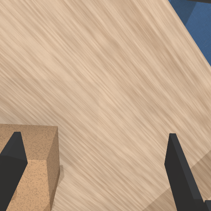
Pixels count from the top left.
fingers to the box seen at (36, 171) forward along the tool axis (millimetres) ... 91
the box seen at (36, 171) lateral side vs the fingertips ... left
